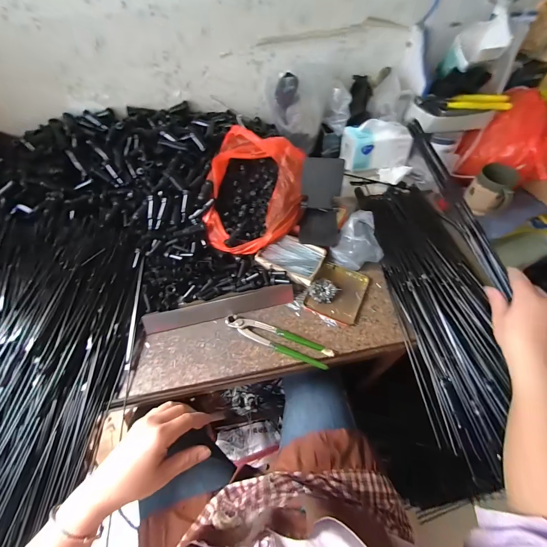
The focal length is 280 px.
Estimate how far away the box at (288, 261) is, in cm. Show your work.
Edge pixels: (258, 252), (313, 278)
Actual size ≈ 12.8 cm
Size in the image = √((313 − 258)² + (278 − 252)²) = 61 px
Distance from the camera = focal length × actual size ÷ size in the image = 280 × 12.8 ÷ 61 = 58.8 cm
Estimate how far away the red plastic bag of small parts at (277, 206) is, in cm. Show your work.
Edge pixels: (239, 125), (239, 255)
Actual size ≈ 27.3 cm
Size in the image = 255 − 125 = 130 px
Distance from the camera = focal length × actual size ÷ size in the image = 280 × 27.3 ÷ 130 = 58.8 cm
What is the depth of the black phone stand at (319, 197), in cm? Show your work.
Edge pixels: (325, 158), (318, 246)
Actual size ≈ 17.7 cm
Size in the image = √((325 − 318)² + (246 − 158)²) = 88 px
Distance from the camera = focal length × actual size ÷ size in the image = 280 × 17.7 ÷ 88 = 56.3 cm
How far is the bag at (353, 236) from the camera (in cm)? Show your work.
Edge pixels: (357, 210), (357, 271)
Actual size ≈ 12.8 cm
Size in the image = 271 − 210 = 61 px
Distance from the camera = focal length × actual size ÷ size in the image = 280 × 12.8 ÷ 61 = 58.8 cm
